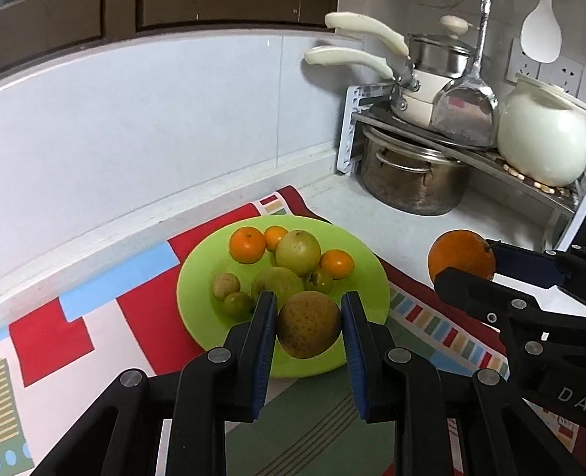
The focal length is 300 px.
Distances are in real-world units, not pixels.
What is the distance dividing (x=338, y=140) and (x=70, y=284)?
48.2 cm

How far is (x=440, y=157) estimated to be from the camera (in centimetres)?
36.9

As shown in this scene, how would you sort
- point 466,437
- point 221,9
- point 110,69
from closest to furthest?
1. point 466,437
2. point 110,69
3. point 221,9

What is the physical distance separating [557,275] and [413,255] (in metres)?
0.26

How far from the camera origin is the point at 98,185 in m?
0.27

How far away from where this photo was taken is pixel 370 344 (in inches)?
3.31

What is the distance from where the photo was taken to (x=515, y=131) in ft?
0.92

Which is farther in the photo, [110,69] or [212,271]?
[212,271]

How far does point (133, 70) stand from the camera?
0.23 metres

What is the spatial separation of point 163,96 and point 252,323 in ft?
0.91

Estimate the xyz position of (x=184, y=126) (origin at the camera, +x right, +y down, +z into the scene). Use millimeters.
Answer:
(-126, -127, 309)

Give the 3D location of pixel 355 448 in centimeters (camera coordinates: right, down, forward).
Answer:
(4.7, 16.7, 18.8)

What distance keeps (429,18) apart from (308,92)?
27.1 centimetres

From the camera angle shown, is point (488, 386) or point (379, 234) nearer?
point (488, 386)

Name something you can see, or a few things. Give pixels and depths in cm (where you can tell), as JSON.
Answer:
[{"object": "white ceramic jar", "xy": [542, 138], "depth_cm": 24.9}, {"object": "colourful patterned mat", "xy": [51, 331]}, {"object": "brownish-yellow pear", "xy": [308, 324], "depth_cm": 10.7}, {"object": "green plate", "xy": [363, 263], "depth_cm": 32.9}, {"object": "steel pot", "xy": [412, 181], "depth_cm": 40.9}]

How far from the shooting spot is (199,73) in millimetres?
284

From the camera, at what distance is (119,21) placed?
23.0 centimetres

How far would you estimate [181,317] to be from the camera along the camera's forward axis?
0.26 meters
